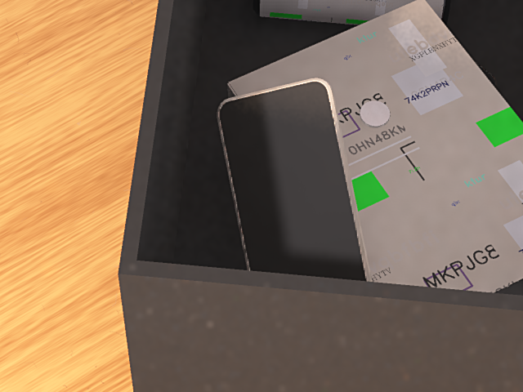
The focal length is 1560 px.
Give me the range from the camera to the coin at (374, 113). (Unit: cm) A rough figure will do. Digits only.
98
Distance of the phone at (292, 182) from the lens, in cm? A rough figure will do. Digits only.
91
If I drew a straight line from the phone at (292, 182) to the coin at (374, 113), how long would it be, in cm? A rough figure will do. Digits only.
9
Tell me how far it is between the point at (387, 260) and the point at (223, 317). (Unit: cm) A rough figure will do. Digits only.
15
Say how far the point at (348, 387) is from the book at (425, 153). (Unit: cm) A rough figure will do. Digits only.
17
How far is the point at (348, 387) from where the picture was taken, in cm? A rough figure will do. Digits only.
87
